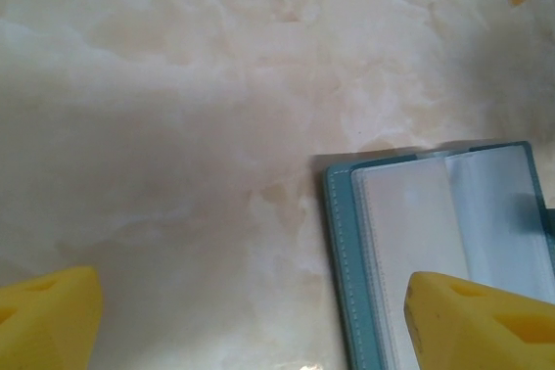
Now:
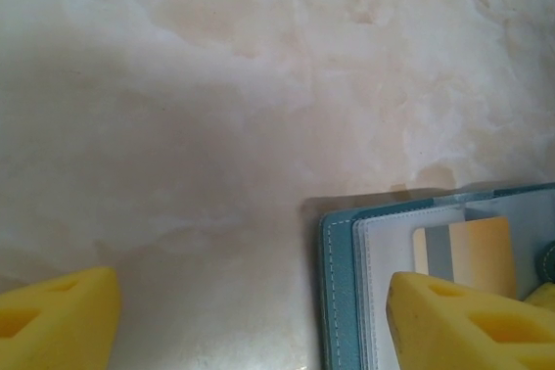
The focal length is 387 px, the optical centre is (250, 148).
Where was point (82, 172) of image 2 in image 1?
[37, 182]
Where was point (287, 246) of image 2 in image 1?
[238, 229]
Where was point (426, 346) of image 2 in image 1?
on the gripper
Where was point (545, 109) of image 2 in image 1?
[480, 80]
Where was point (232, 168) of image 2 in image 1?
[177, 165]
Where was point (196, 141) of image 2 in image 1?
[140, 144]
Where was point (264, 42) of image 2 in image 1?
[196, 49]
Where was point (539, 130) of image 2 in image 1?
[476, 100]
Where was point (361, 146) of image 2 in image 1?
[300, 132]
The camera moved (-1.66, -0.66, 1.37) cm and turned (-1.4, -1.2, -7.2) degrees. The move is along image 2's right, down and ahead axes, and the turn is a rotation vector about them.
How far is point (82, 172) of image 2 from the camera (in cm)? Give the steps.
Match in image 1: (37, 182)
Lens distortion: small
Without the rotation = (37, 182) rotated by (1.4, 1.2, 7.2) degrees = (46, 146)
Disparity in x = 46 - 82 = -36 px
Pixels from centre = 46 - 250 = -204 px
Depth = (focal length · move right - pixels from centre · move ahead) / disparity = (387 · (-1.66) - (-204) · 1.37) / (-36) = (-642.42 - (-279.48)) / (-36) = -362.94 / (-36) = 10.1 cm
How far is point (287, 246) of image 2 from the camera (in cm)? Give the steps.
Match in image 1: (238, 229)
Lens distortion: small
Without the rotation = (238, 229) rotated by (1.4, 1.2, 7.2) degrees = (237, 218)
Disparity in x = 237 - 287 = -50 px
Pixels from centre = 237 - 250 = -13 px
Depth = (focal length · move right - pixels from centre · move ahead) / disparity = (387 · (-1.66) - (-13) · 1.37) / (-50) = (-642.42 - (-17.81)) / (-50) = -624.61 / (-50) = 12.5 cm
